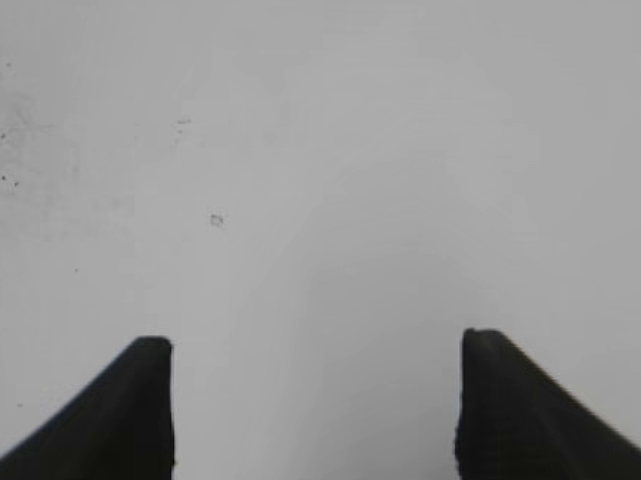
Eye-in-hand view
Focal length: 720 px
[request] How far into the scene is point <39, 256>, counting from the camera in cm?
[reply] 39.8 cm
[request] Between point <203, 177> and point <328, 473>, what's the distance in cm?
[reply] 19.1 cm
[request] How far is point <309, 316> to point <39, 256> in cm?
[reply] 15.2 cm
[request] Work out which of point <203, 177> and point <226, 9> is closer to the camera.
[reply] point <203, 177>
